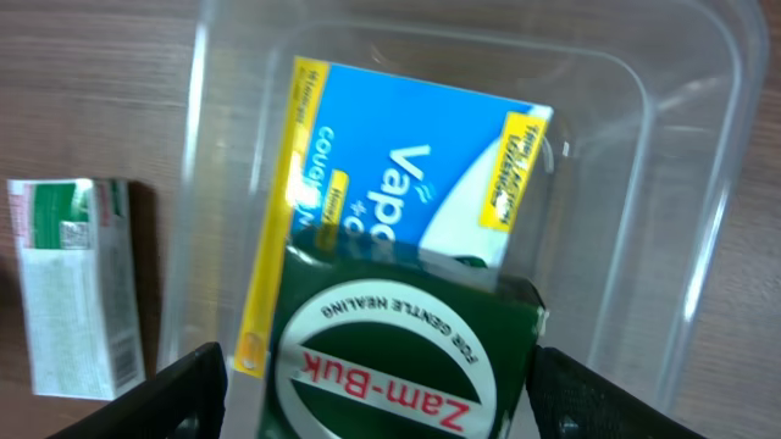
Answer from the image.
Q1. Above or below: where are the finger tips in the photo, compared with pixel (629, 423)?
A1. Above.

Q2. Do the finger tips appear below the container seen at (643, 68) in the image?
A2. Yes.

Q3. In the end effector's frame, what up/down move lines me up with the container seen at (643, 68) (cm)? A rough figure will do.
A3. Up 6 centimeters.

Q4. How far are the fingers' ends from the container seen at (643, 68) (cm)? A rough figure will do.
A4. 18 centimeters.

